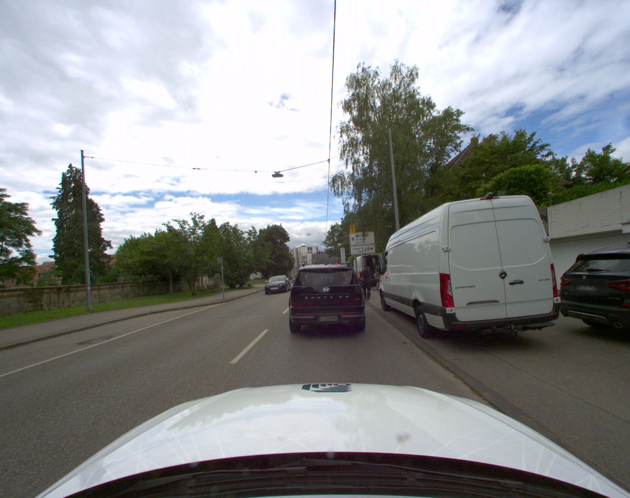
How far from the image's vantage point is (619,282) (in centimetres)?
470

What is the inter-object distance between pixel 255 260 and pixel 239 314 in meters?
25.7

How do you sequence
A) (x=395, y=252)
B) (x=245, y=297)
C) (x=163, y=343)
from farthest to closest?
(x=245, y=297), (x=395, y=252), (x=163, y=343)

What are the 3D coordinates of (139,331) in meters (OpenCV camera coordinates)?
(-5.67, 2.64, 9.72)

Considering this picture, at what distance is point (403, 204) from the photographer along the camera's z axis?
66.9ft

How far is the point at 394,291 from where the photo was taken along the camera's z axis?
8.65m

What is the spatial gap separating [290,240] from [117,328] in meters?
53.0

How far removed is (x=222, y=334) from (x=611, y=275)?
793 cm

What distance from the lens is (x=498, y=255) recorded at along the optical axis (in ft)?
16.3

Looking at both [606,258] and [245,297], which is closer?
[606,258]

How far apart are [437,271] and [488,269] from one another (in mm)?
793

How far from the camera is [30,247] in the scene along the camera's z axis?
4259 centimetres

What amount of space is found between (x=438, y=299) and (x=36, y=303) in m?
20.1

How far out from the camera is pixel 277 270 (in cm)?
6281

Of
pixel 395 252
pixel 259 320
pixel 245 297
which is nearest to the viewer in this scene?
pixel 395 252

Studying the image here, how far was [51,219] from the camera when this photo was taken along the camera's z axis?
45997mm

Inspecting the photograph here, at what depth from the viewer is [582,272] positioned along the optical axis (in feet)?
17.4

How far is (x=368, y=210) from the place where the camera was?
2335 centimetres

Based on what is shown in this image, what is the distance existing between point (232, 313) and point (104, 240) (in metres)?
49.6

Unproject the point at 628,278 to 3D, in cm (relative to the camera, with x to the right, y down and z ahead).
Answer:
(492, 45, 457)

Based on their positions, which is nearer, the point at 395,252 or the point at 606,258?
the point at 606,258

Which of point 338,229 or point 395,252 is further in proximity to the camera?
point 338,229

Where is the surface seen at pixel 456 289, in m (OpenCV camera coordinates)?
(2.39, 0.68, 4.99)
